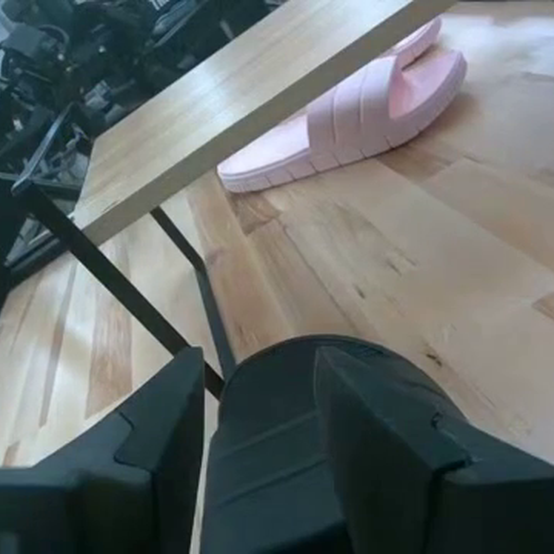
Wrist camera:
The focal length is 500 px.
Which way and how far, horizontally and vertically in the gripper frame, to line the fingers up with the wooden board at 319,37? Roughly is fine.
0.04 meters right, 0.08 meters up

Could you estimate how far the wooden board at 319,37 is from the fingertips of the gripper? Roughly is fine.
0.20 meters

